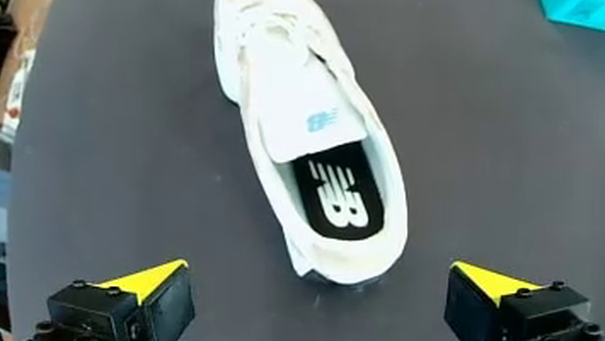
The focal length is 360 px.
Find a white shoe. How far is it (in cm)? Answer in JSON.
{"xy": [333, 217], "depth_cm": 25.9}
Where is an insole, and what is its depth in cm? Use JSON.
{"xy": [336, 183], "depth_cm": 26.6}
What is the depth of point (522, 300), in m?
0.072
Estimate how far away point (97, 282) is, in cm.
27.4
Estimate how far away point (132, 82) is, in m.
0.329
